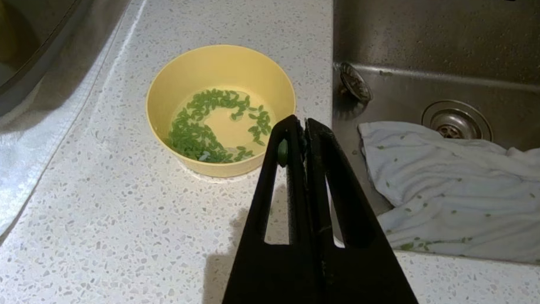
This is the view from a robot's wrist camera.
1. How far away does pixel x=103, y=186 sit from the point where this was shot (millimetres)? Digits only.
298
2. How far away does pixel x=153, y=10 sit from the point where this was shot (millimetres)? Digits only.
387
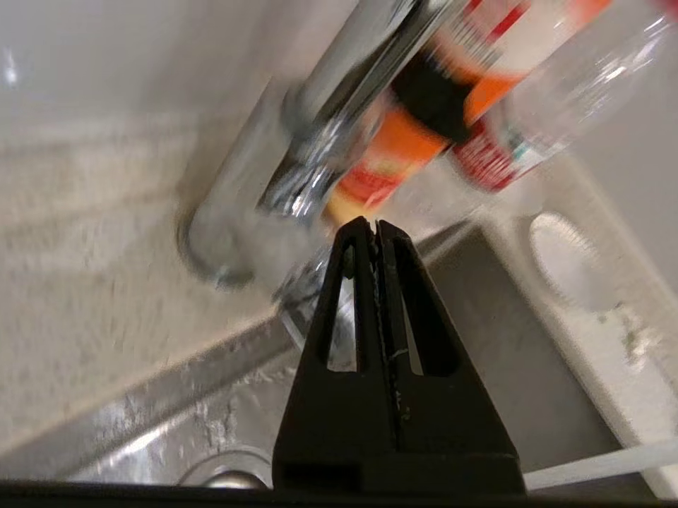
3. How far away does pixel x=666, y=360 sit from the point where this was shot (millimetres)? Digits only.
444
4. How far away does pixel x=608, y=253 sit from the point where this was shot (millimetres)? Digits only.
454
